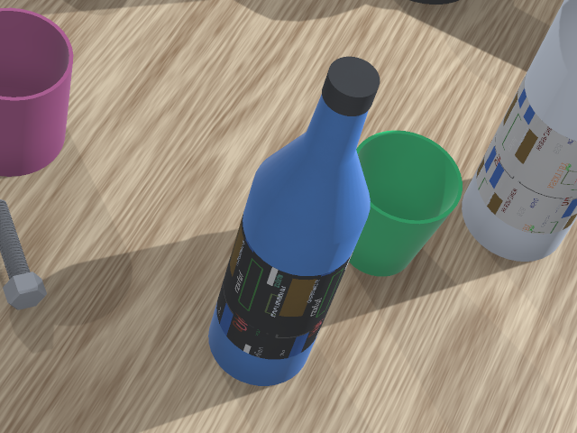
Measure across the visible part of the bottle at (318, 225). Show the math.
Physical span: about 7.3 cm
Endpoints: (247, 202), (357, 238)
Span in the image = sqrt((357 - 247)^2 + (238 - 202)^2) = 116 px
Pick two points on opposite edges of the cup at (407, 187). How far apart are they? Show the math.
Physical span: about 10.7 cm
Endpoints: (402, 269), (411, 133)
Span in the image = sqrt((411 - 402)^2 + (269 - 133)^2) = 136 px
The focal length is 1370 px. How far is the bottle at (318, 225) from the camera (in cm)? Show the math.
Distance = focal length * physical span / span in the image = 1370 * 7.3 / 116 = 86.2 cm
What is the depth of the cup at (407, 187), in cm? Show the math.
Distance = focal length * physical span / span in the image = 1370 * 10.7 / 136 = 107.8 cm
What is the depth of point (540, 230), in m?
1.07
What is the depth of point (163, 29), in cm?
117.0
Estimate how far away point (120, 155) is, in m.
1.09
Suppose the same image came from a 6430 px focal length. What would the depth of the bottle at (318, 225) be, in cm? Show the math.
Distance = focal length * physical span / span in the image = 6430 * 7.3 / 116 = 404.6 cm
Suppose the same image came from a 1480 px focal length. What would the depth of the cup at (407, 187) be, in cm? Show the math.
Distance = focal length * physical span / span in the image = 1480 * 10.7 / 136 = 116.4 cm
